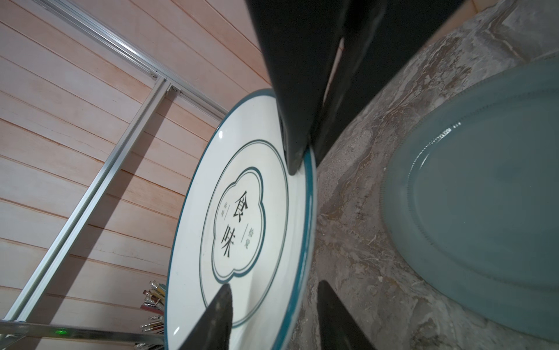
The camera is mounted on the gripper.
what is distance of the spot at pixel (51,252) to the camera
Give it in m. Use a full sentence.

The depth of the spot at pixel (51,252) is 0.390 m.

Given the spot at pixel (217,69) and the spot at pixel (272,204), return the one farther from the camera. Use a full sentence.

In terms of distance to the camera, between the spot at pixel (217,69) and the spot at pixel (272,204) the larger belongs to the spot at pixel (217,69).

Let me know the depth of the spot at pixel (267,19). Give it in m. Use a full sentence.

The spot at pixel (267,19) has a depth from the camera of 0.038 m.

How far from the camera would you say the spot at pixel (262,101) is? Give it in m. Use a full sentence.

The photo places the spot at pixel (262,101) at a depth of 0.143 m.

